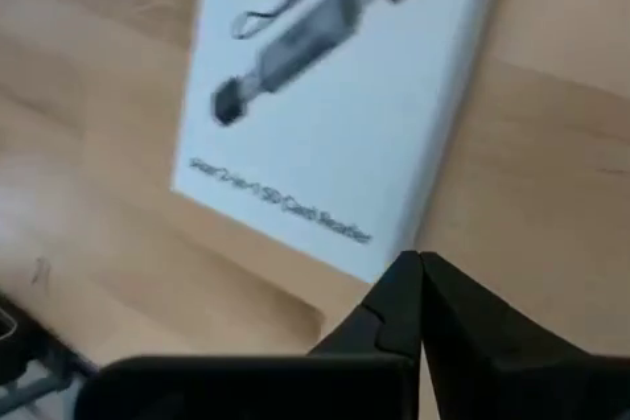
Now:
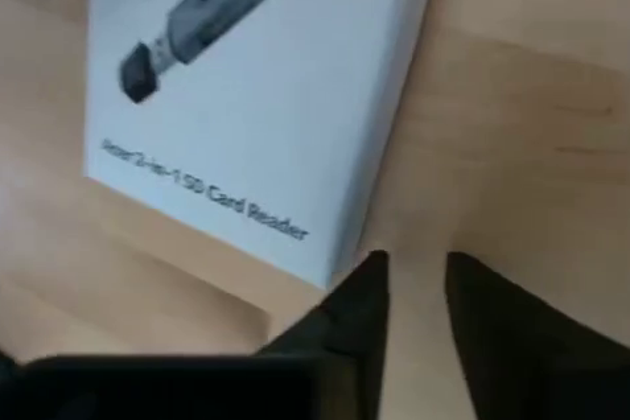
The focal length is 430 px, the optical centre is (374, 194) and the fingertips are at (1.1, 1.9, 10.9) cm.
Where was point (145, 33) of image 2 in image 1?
[237, 68]
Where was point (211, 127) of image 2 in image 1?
[292, 146]
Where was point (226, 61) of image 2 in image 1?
[309, 92]
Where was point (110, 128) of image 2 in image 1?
[200, 146]
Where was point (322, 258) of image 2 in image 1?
[381, 260]
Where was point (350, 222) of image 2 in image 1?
[406, 229]
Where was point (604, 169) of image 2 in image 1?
out of view
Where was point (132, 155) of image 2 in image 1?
[218, 170]
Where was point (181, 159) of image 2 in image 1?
[261, 172]
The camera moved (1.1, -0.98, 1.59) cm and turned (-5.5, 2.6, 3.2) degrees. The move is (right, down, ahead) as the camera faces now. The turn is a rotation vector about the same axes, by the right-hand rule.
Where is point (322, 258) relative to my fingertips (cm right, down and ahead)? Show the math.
Match in image 1: (381, 260)
Lens distortion: small
Without the rotation = (381, 260) rotated by (5.5, -2.6, -3.2) degrees = (364, 218)
Disparity in x = 364 - 322 = 42 px
Pixels from centre = 364 - 374 = -10 px
Depth = (focal length * move right - pixels from centre * move ahead) / disparity = (430 * 1.1 - (-10) * 1.59) / 42 = (473 - (-15.9)) / 42 = 488.9 / 42 = 11.6 cm
Right of the camera = (x - centre x) * depth / focal length = (322 - 374) * 11.6 / 430 = -1.4 cm
Down from the camera = (y - centre y) * depth / focal length = (258 - 194) * 11.6 / 430 = 1.7 cm
From the fingertips = (right, down, depth) - fingertips = (-1.4, 1.7, 11.6) - (1.1, 1.9, 10.9) = (-2.5, -0.2, 0.7) cm
Between the fingers? maybe
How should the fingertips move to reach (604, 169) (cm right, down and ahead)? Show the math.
Match in image 1: out of view, so can't triangulate
Depth: about 9.2 cm
Right of the camera = (x - centre x) * depth / focal length = (604 - 374) * 9.2 / 430 = 4.9 cm
Down from the camera = (y - centre y) * depth / focal length = (169 - 194) * 9.2 / 430 = -0.5 cm
From the fingertips = (right, down, depth) - fingertips = (4.9, -0.5, 9.2) - (1.1, 1.9, 10.9) = (3.8, -2.4, -1.7) cm
Between the fingers? no
